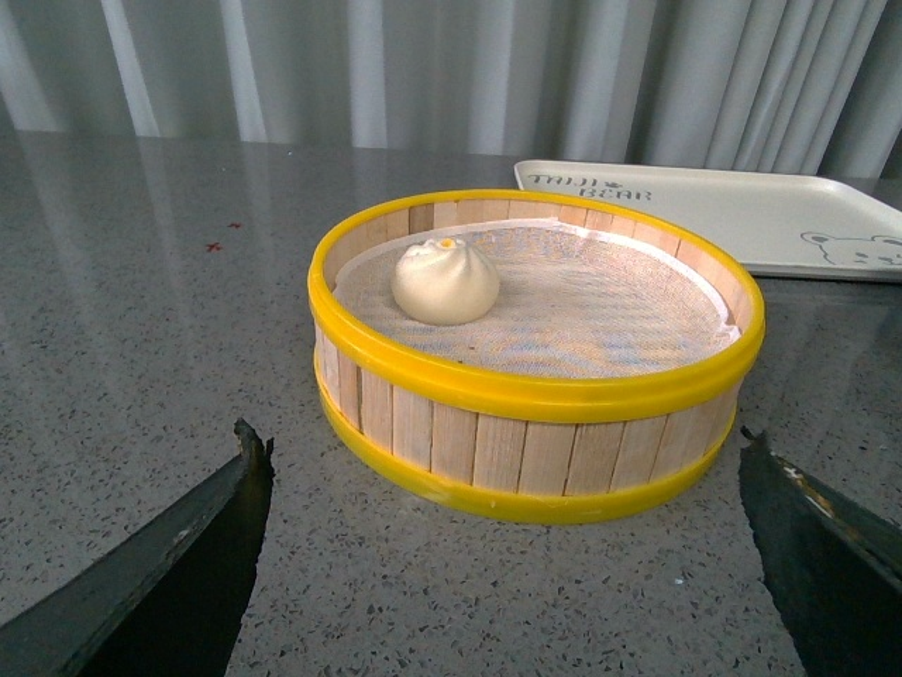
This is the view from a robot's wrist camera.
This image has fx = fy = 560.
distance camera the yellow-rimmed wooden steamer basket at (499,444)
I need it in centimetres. 20.5 cm or so.
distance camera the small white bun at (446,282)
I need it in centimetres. 28.7 cm or so.
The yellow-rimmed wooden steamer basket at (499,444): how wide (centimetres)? About 17.3 cm, judging by the image.
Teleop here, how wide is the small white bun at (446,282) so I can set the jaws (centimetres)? 5.8 cm, roughly.
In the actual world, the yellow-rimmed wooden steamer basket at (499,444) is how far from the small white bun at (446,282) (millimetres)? Somewhere around 109 mm.
